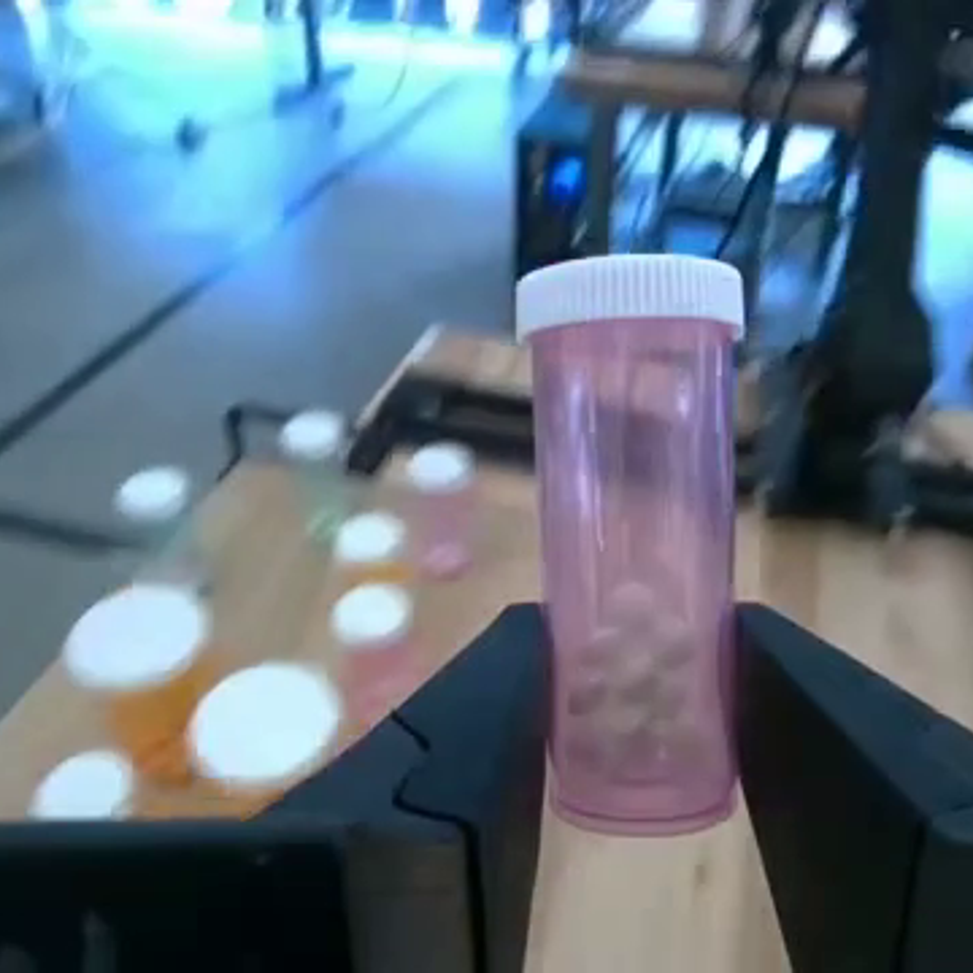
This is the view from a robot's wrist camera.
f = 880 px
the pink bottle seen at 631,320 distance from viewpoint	9.2 cm.
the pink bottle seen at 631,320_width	2.1 cm.
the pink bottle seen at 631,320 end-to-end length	6.2 cm.
